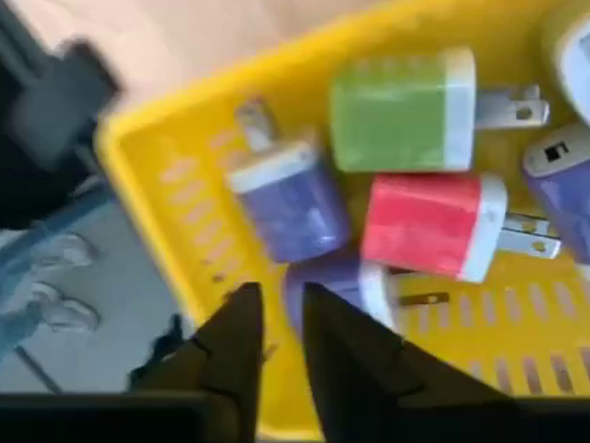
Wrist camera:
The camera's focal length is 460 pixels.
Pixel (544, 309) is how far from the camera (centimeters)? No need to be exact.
~15 centimeters.

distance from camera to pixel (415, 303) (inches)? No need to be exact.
~7 inches.

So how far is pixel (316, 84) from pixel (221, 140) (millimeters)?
~34 millimeters.

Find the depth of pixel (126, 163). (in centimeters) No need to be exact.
~11 centimeters.

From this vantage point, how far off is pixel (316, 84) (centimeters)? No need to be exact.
~14 centimeters.

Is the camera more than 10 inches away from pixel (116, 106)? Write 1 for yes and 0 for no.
0

